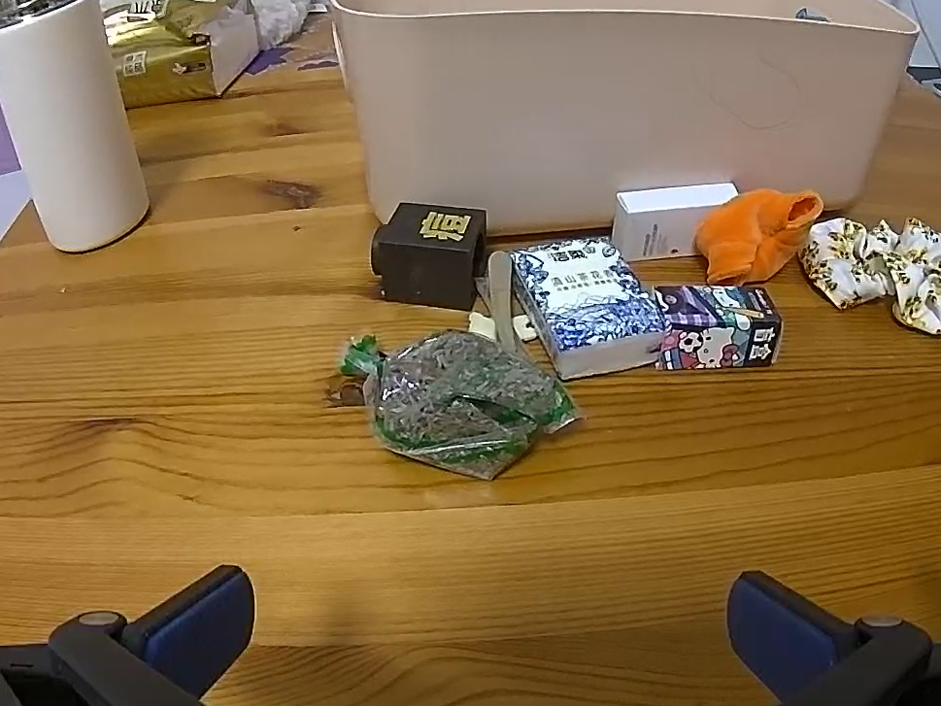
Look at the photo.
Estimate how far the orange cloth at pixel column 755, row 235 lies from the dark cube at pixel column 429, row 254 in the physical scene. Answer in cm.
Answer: 13.8 cm
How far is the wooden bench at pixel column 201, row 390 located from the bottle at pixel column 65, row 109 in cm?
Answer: 15.9 cm
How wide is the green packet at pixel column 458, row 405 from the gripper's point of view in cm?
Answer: 4.5 cm
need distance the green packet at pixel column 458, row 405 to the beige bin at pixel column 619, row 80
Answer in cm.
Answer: 14.6 cm
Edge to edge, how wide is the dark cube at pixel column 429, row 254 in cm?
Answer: 4.5 cm
